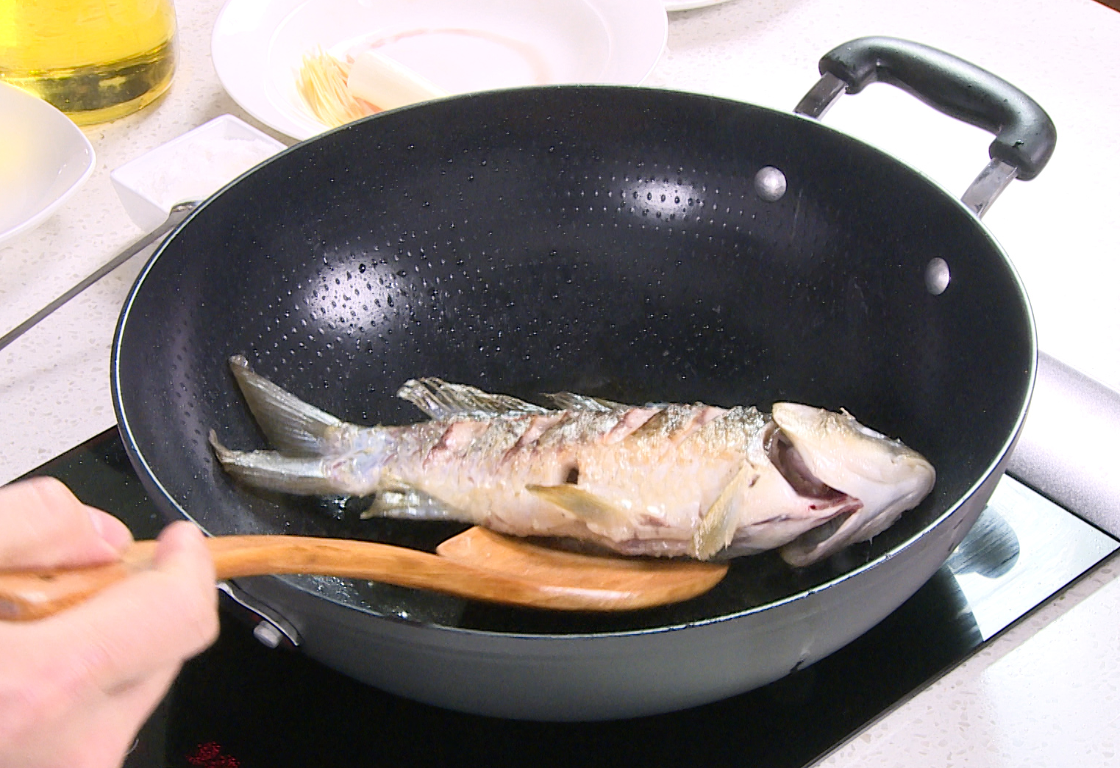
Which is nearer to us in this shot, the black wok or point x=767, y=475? point x=767, y=475
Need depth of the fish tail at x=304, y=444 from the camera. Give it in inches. roughly 22.0 inches
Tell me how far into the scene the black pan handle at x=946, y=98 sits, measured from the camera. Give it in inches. roughly 23.7 inches
